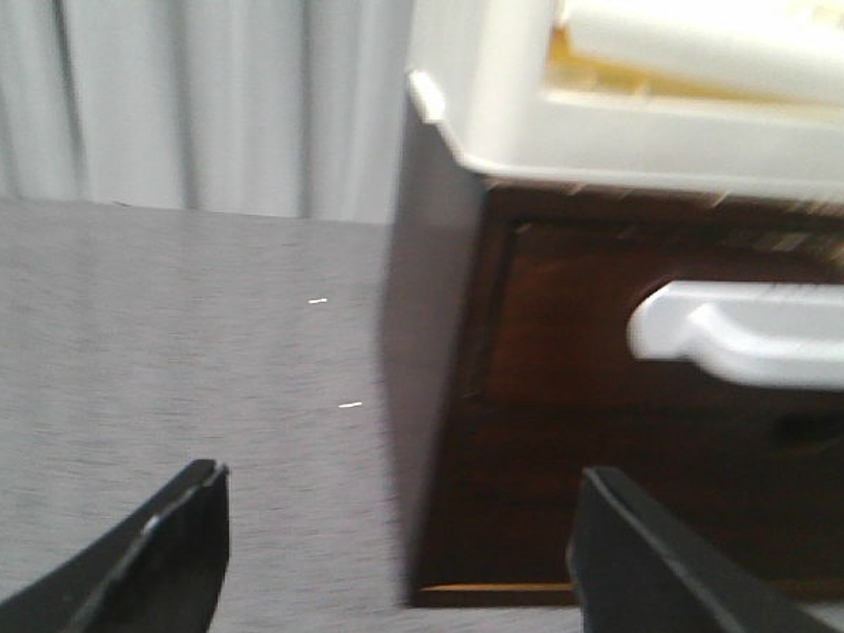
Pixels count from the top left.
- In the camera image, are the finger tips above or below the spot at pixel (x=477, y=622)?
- above
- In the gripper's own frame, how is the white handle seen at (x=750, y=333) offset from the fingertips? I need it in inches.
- 5.3 inches right / 1.2 inches down / 6.0 inches forward
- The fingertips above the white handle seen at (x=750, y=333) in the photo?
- no
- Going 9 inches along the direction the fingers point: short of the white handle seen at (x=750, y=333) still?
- no
